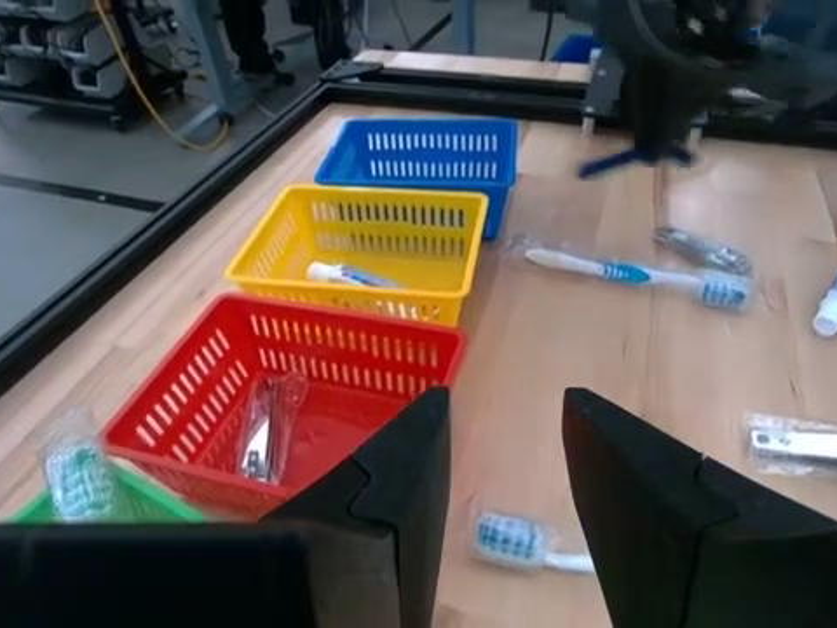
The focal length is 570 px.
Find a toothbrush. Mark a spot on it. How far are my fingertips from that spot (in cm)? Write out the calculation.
Where the fingertips would meet: at (510, 417), depth: about 11.0 cm
Toothbrush: at (722, 290), depth: about 38.6 cm
Forward = object depth - fingertip depth = 38.6 - 11.0 = 27.6 cm
Right of the fingertips: about 17.1 cm
Down from the fingertips: about -3.9 cm
Total distance = sqrt(forward^2 + right^2 + down^2) = sqrt(27.6^2 + 17.1^2 + (-3.9)^2) = 32.7 cm
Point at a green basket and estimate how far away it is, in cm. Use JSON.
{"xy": [157, 506], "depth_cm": 23.7}
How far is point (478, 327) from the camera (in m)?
0.386
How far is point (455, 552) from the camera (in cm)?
27.2
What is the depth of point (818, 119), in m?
0.551
